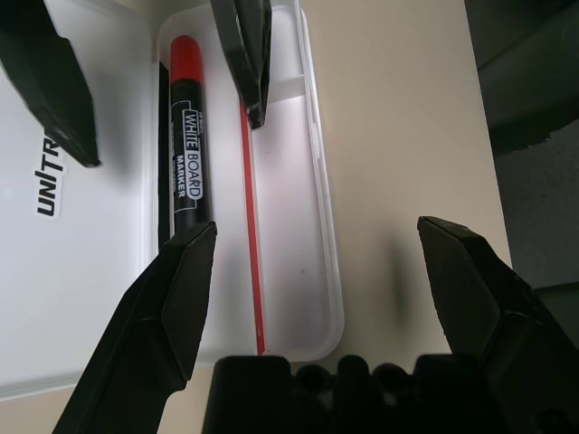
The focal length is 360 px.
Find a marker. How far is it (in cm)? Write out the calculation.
Pixel: (192, 205)
Opposite edges: (172, 134), (204, 133)
Size in the image = sqrt((204 - 172)^2 + (134 - 133)^2) = 32 px
Actual size ≈ 1.7 cm
Depth = focal length * actual size / size in the image = 360 * 1.7 / 32 = 19.1 cm
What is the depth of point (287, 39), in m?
0.20
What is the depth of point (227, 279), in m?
0.18
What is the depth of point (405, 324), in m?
0.16
